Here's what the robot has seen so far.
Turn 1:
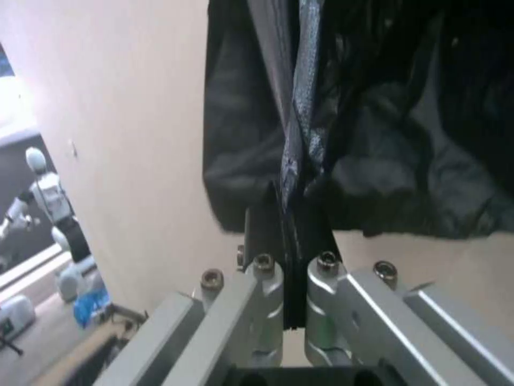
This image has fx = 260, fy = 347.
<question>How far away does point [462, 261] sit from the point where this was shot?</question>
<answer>37.4 centimeters</answer>
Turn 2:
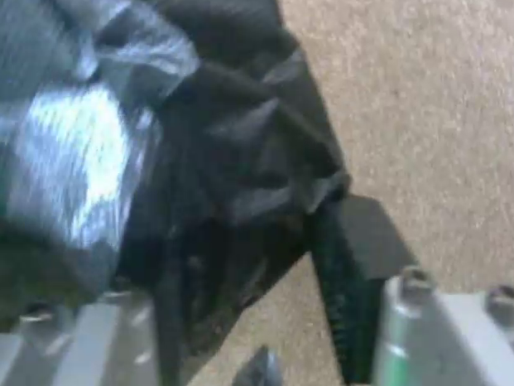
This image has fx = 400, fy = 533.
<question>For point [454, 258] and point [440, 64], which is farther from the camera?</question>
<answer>point [440, 64]</answer>
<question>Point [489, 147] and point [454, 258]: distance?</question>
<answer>7.7 centimeters</answer>
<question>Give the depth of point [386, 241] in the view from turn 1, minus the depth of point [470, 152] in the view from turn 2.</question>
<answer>8.2 centimeters</answer>
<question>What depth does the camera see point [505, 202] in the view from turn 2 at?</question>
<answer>33.0 centimeters</answer>
